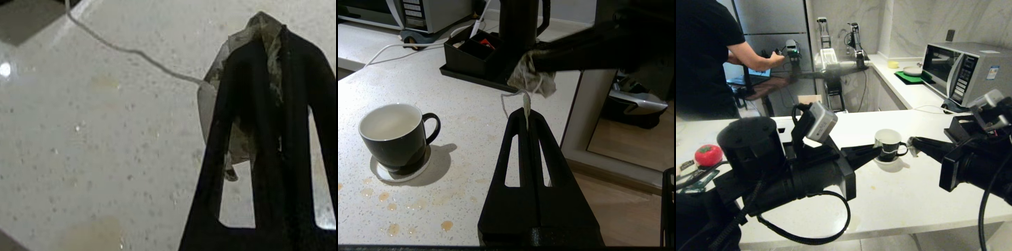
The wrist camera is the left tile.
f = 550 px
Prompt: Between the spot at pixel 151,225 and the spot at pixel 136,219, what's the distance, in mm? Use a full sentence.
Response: The Euclidean distance from the spot at pixel 151,225 to the spot at pixel 136,219 measures 10 mm.

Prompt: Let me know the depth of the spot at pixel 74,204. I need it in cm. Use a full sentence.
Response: Along the camera's viewing axis, the spot at pixel 74,204 is 38.0 cm out.

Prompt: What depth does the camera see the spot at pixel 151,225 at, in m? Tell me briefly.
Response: The spot at pixel 151,225 sits 0.364 m from the camera.

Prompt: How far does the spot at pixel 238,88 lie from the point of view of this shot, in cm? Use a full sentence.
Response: Seen from the camera, the spot at pixel 238,88 lies at a depth of 11.3 cm.

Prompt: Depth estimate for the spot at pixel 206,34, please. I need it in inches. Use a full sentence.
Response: From the lens, the spot at pixel 206,34 is about 17.8 in away.

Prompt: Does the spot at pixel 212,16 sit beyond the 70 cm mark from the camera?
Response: No.

